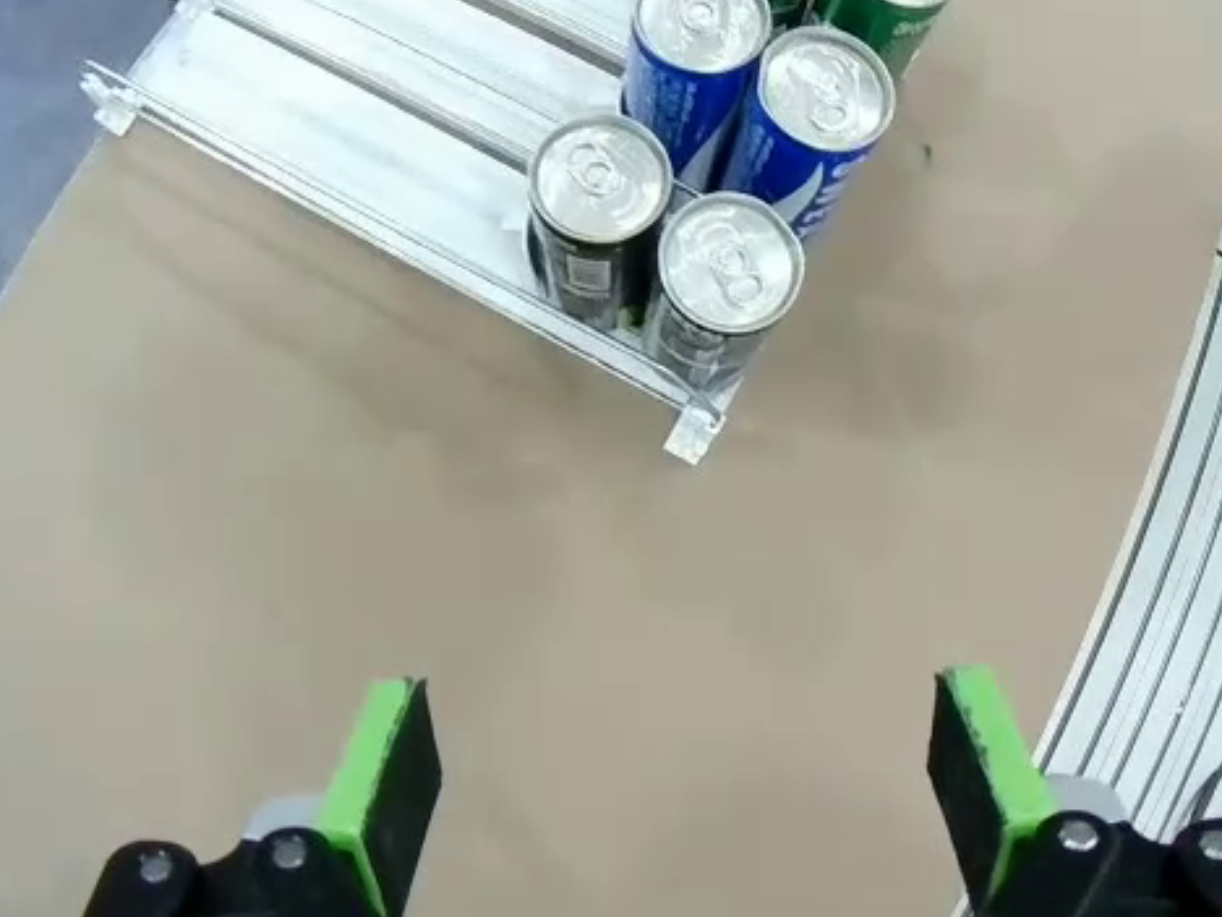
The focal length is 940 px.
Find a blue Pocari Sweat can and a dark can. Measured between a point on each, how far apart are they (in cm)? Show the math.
Blue Pocari Sweat can: pixel (701, 11), depth ≈ 33.2 cm
Dark can: pixel (596, 168), depth ≈ 33.4 cm
Offset in the image plane ≈ 7.2 cm
Depth offset = 33.4 − 33.2 = 0.2 cm
Distance = √(offset in the image plane² + depth offset²) = √(7.2² + 0.2²) = 7.2 cm
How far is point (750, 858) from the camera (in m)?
0.410
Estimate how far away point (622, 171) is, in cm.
33.5
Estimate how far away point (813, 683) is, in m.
0.430
